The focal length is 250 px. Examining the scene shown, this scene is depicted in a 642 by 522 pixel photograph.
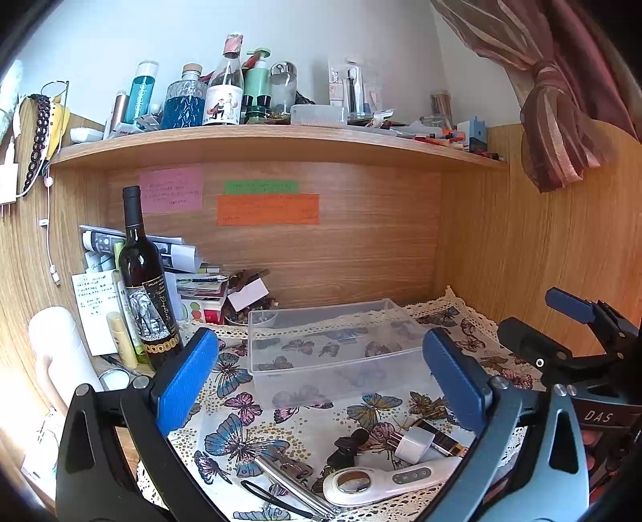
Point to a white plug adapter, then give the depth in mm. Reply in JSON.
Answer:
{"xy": [413, 444], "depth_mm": 187}

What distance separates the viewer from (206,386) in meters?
0.294

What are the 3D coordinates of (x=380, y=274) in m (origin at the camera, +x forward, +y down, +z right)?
(0.578, 0.037, 0.141)

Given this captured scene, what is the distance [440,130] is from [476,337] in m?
0.403

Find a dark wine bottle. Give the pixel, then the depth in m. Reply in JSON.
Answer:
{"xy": [147, 289], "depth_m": 0.271}

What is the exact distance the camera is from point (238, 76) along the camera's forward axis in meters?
0.253

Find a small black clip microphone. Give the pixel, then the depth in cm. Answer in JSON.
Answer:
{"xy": [347, 442], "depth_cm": 20.9}

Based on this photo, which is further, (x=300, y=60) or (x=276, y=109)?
(x=300, y=60)

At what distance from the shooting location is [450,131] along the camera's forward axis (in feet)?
1.133

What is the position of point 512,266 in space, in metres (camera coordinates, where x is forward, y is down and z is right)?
(0.361, 0.013, 0.360)

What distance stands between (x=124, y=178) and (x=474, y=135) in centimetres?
71.2

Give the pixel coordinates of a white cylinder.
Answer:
(60, 353)

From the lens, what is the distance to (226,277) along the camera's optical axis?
38.9 cm

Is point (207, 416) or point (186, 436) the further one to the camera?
point (207, 416)

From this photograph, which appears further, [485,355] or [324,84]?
[324,84]

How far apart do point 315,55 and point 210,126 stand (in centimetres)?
38.7

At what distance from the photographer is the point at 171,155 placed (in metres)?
0.307

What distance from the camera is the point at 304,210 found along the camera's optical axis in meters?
0.494

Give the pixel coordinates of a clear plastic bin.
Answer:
(333, 353)

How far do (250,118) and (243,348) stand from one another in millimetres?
361

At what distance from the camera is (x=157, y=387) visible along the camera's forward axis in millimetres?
61

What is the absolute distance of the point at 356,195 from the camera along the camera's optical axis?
20.17 inches
